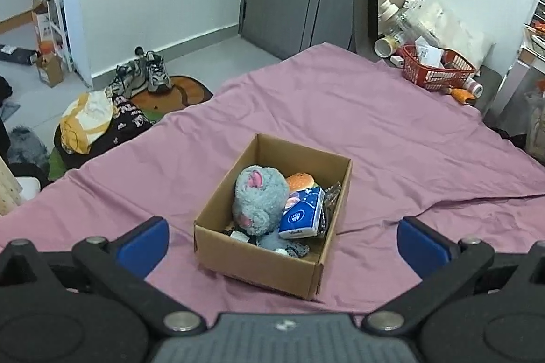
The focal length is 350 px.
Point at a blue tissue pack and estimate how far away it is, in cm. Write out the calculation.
Position in the image: (301, 214)
Edge pixels: (285, 209), (322, 215)
Size in the image = sqrt((322 - 285)^2 + (215 - 209)^2) = 37 px
Actual size: about 5.0 cm
Depth = focal length * actual size / size in the image = 350 * 5.0 / 37 = 47.3 cm
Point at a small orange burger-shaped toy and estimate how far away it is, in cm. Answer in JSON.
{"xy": [299, 181], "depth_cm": 50.0}
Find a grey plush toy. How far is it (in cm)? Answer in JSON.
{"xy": [257, 201], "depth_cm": 44.5}
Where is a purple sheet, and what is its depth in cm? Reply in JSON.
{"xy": [406, 148], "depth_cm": 65.2}
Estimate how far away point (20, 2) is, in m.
1.718
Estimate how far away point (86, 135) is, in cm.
99.5
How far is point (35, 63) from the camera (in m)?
1.349
